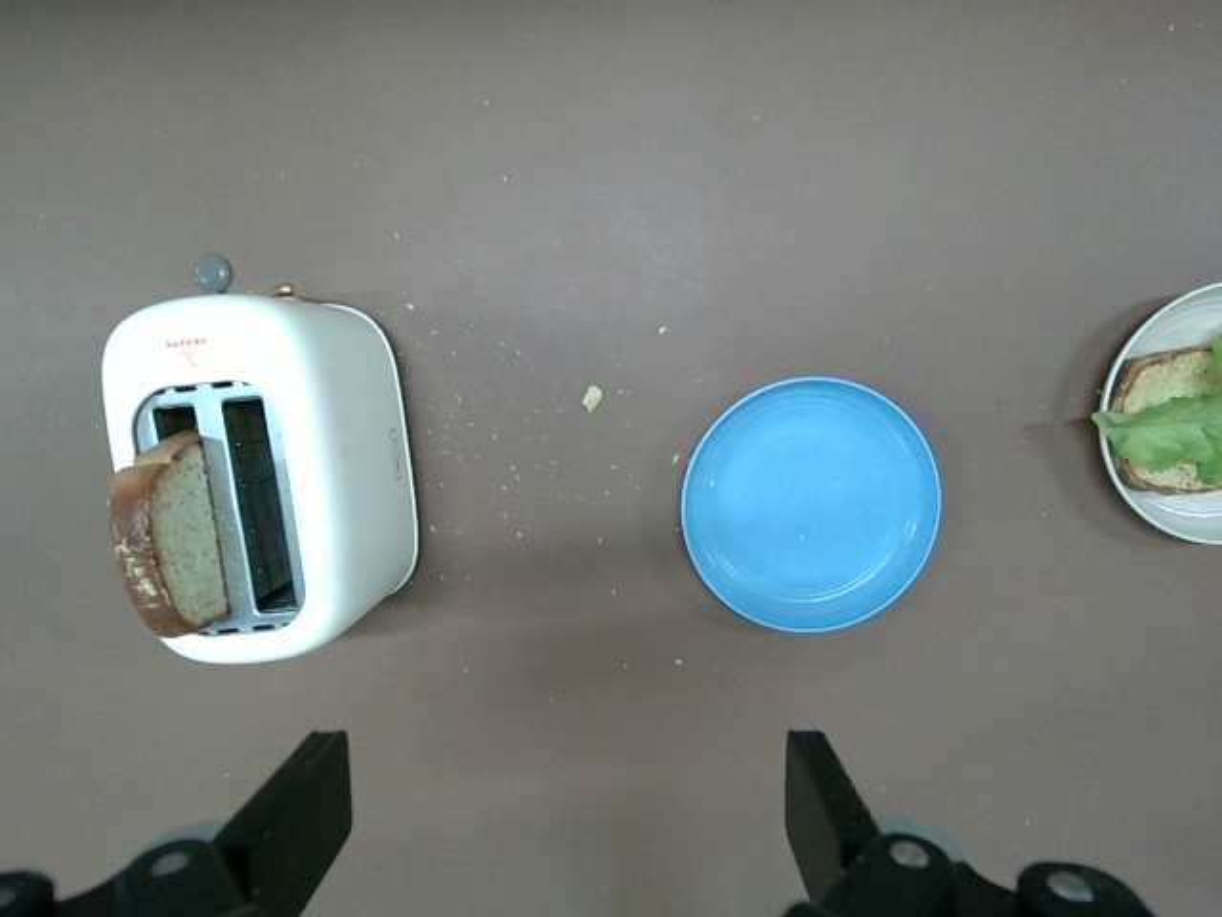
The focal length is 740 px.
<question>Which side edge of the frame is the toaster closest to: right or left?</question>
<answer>left</answer>
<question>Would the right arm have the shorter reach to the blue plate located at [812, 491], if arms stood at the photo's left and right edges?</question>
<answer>yes</answer>
